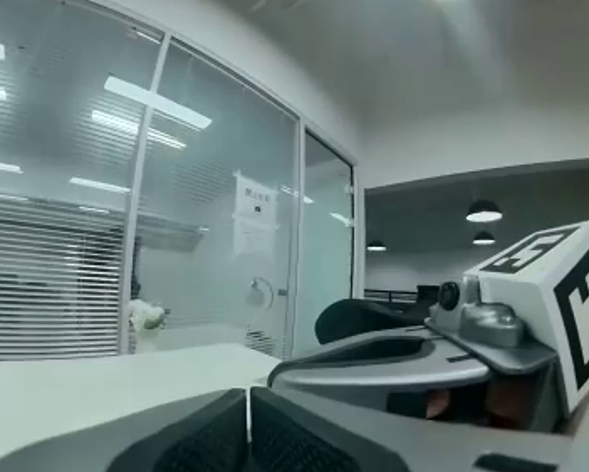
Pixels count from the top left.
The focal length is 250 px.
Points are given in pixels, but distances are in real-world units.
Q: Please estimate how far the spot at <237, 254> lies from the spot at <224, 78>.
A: 100 cm.
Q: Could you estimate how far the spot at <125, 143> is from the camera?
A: 84 cm.
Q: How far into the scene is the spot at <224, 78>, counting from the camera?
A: 128 cm.
